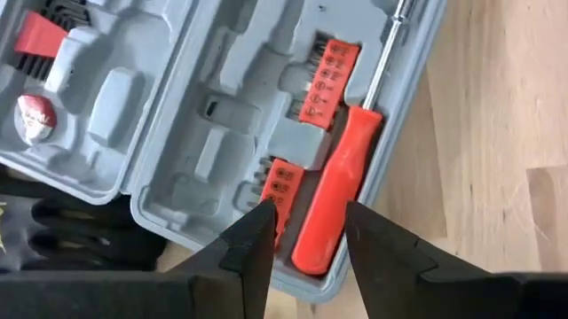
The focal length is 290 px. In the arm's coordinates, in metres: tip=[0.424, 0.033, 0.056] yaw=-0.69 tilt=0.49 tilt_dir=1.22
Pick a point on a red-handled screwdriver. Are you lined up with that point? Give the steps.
Red-handled screwdriver: pixel (330, 208)
Going straight down, the gripper lands at: (319, 207)
Offset right in the image ≈ 0.006 m
Offset up in the image ≈ -0.001 m
Image right, in the arm's axes = (cos(yaw), sin(yaw)) = (cos(-0.69), sin(-0.69)) = (0.771, -0.637)
Image up, in the arm's axes = (-sin(yaw), cos(yaw)) = (0.637, 0.771)
Move = offset right × image right + offset up × image up = 0.006 × (0.771, -0.637) + (-0.001) × (0.637, 0.771) = (0.004, -0.005) m
Target = tip + move = (0.424, 0.033) + (0.004, -0.005) = (0.428, 0.028) m
Length of the move = √(0.004² + (-0.005)²) = 0.006 m
Lined up (within 0.02 m)? 0.006 < 0.02, so yes
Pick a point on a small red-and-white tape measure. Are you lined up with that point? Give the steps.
Small red-and-white tape measure: pixel (35, 117)
Going straight down, the gripper lands at: (319, 207)
Offset right in the image ≈ -0.182 m
Offset up in the image ≈ 0.056 m
Image right, in the arm's axes = (cos(yaw), sin(yaw)) = (cos(-0.69), sin(-0.69)) = (0.771, -0.637)
Image up, in the arm's axes = (-sin(yaw), cos(yaw)) = (0.637, 0.771)
Move = offset right × image right + offset up × image up = -0.182 × (0.771, -0.637) + 0.056 × (0.637, 0.771) = (-0.105, 0.159) m
Target = tip + move = (0.424, 0.033) + (-0.105, 0.159) = (0.319, 0.192) m
Length of the move = √((-0.105)² + 0.159²) = 0.191 m
Lined up (within 0.02 m)? 0.191 ≥ 0.02, so no
